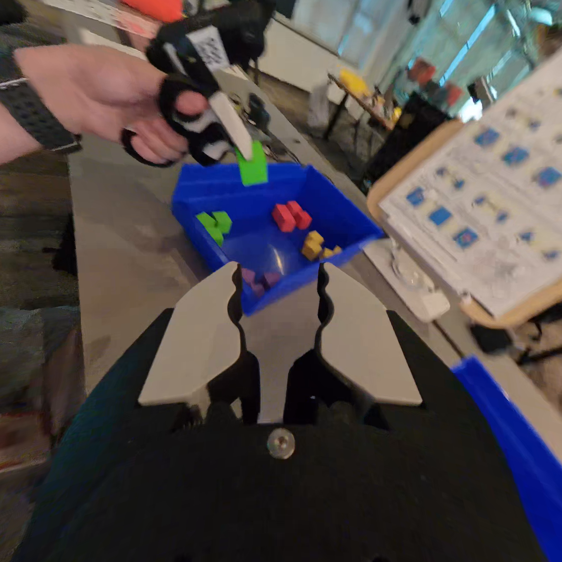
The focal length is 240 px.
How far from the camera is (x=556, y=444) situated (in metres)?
0.433

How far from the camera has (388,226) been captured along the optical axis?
0.461 meters

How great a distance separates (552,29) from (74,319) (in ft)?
23.942

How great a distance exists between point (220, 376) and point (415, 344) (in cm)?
6.4

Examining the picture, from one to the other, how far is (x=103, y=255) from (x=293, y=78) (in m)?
6.001

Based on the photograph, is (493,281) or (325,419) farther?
(493,281)

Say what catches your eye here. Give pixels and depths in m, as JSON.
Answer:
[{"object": "tilted board", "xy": [474, 188], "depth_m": 0.420}, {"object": "bare grey tabletop", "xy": [121, 212], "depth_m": 0.354}, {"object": "deep blue plastic bin", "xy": [304, 188], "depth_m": 0.524}]

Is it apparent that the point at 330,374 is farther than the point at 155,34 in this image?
No

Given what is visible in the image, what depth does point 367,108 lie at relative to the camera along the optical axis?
251.4 cm

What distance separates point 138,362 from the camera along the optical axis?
7.1cm

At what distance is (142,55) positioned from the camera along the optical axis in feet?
2.793

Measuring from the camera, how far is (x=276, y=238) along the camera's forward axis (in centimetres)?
46.3

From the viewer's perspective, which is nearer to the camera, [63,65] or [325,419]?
[325,419]

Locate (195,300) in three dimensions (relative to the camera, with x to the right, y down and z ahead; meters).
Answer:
(-0.035, 0.008, 0.097)

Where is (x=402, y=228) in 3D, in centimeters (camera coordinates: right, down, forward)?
(23.1, -10.0, 44.7)

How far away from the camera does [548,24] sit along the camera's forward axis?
3806mm

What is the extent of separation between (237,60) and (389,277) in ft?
1.548

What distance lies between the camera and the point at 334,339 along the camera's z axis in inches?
3.15
